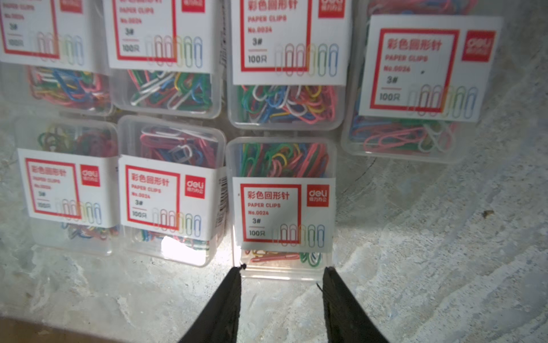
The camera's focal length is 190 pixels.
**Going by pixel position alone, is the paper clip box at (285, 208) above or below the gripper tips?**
Above.

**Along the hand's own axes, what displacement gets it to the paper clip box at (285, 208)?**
0.3 centimeters to the right; 3.3 centimeters up; 1.1 centimeters forward.

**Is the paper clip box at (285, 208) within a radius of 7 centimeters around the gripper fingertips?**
Yes.

